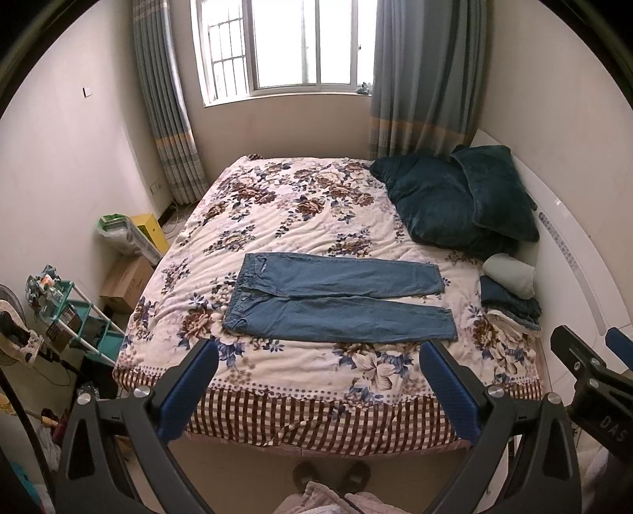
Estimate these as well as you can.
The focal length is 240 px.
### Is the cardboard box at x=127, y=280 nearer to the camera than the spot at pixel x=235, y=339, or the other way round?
The spot at pixel x=235, y=339

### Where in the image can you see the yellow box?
x=148, y=229

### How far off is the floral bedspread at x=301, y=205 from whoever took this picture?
1.33 metres

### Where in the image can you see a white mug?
Not found

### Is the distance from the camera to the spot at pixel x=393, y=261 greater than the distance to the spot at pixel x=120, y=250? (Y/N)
N

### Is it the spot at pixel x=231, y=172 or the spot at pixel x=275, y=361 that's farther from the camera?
The spot at pixel x=231, y=172

